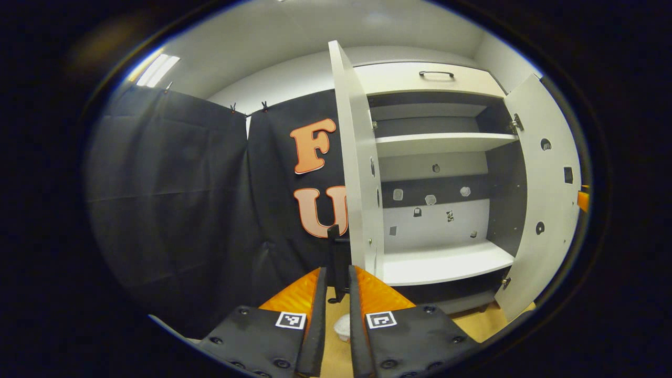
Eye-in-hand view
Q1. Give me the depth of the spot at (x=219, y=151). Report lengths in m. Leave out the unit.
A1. 0.533

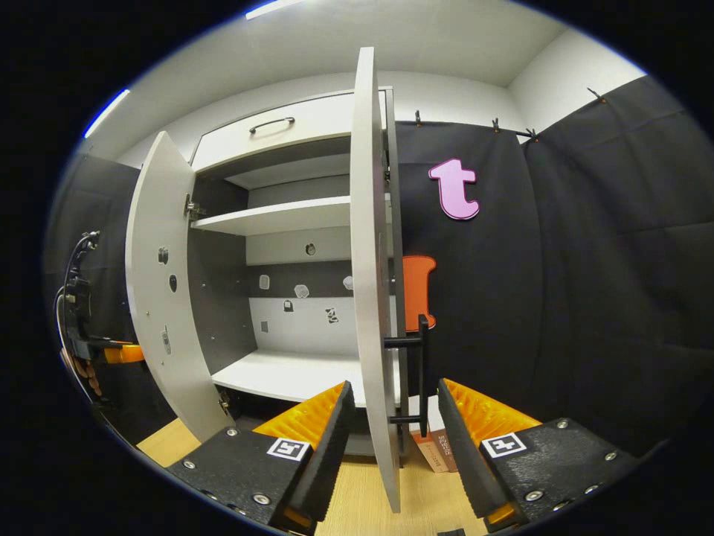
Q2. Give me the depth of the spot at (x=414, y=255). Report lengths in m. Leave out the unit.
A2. 0.899

